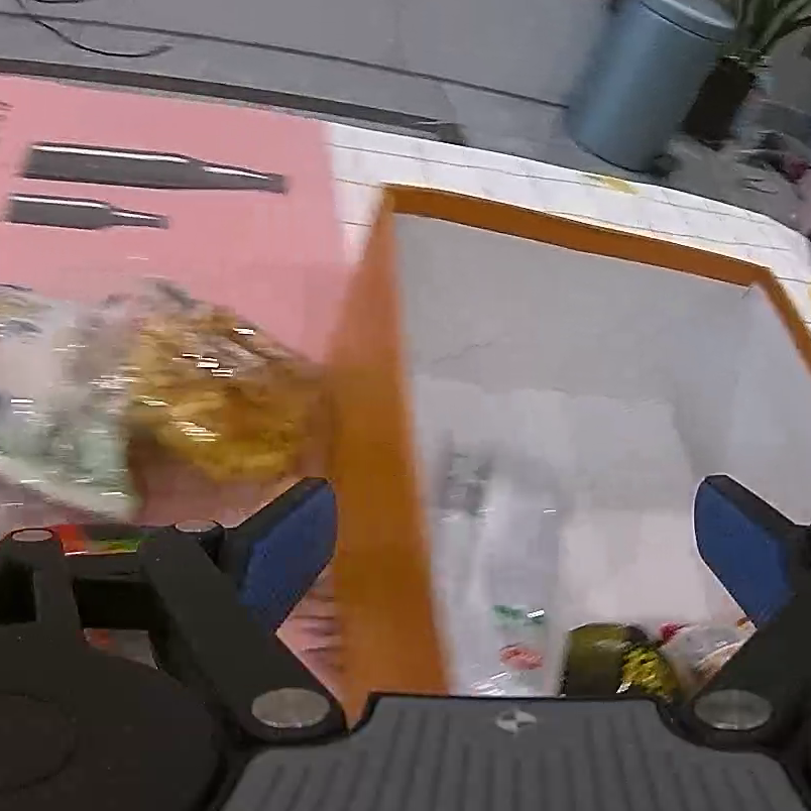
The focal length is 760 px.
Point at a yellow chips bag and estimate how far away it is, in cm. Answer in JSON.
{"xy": [218, 388], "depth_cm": 28.2}
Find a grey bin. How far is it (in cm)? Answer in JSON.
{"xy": [644, 69], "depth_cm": 146.6}
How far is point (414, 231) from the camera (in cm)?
31.4
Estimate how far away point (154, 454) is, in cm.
27.4
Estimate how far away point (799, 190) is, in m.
1.952
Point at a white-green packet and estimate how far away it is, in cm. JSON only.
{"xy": [17, 401], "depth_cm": 23.7}
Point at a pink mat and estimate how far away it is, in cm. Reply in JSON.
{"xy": [127, 183], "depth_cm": 40.0}
